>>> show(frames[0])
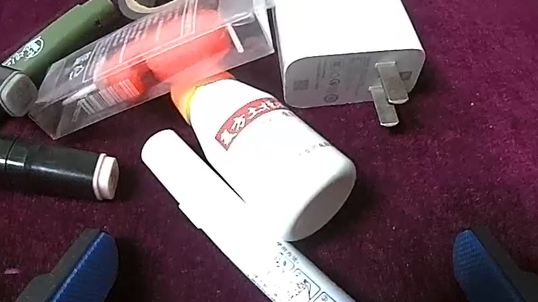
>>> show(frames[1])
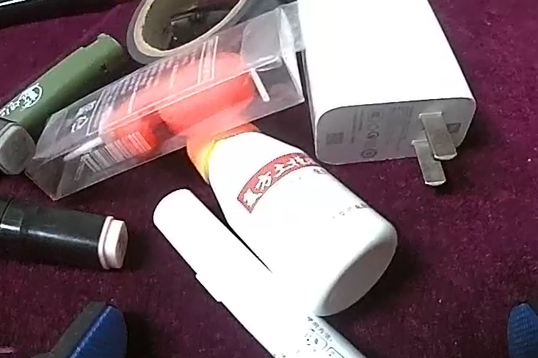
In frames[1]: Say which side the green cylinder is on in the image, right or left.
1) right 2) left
2)
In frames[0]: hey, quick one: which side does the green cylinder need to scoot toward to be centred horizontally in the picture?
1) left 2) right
2)
